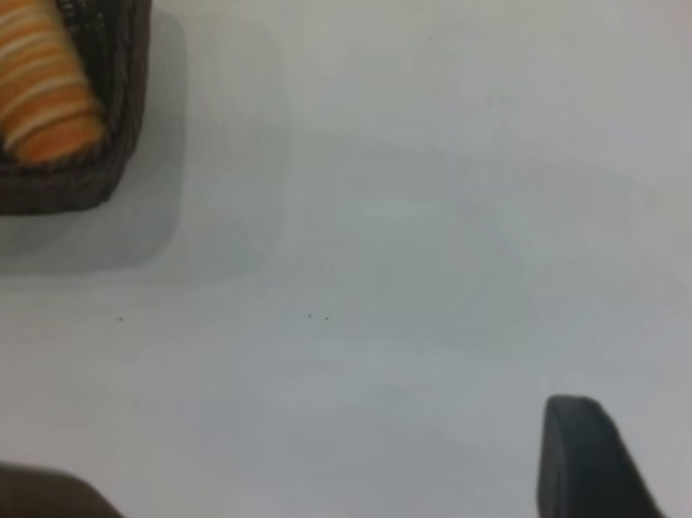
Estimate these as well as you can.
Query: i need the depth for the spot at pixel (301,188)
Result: Roughly 19.0 inches from the viewpoint.
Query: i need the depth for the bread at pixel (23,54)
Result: Roughly 16.5 inches from the viewpoint.
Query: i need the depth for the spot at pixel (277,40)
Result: Roughly 21.0 inches from the viewpoint.
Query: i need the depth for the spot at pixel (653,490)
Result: Roughly 16.1 inches from the viewpoint.
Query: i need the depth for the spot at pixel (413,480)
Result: Roughly 16.0 inches from the viewpoint.
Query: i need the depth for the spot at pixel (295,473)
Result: Roughly 16.0 inches from the viewpoint.
